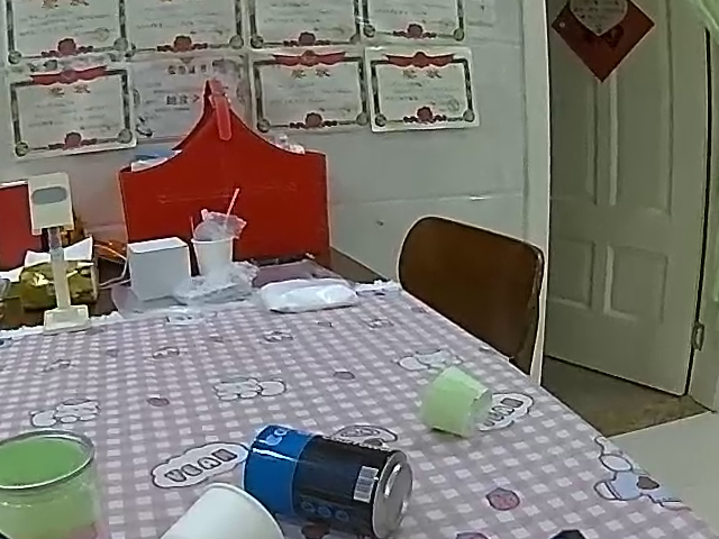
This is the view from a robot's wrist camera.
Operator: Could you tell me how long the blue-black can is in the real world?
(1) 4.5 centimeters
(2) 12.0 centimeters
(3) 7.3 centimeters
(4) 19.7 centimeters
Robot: (2) 12.0 centimeters
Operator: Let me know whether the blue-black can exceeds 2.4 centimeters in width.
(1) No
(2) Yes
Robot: (2) Yes
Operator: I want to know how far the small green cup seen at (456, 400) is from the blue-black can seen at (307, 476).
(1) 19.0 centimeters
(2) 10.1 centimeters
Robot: (1) 19.0 centimeters
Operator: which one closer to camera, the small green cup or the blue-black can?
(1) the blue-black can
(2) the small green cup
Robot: (1) the blue-black can
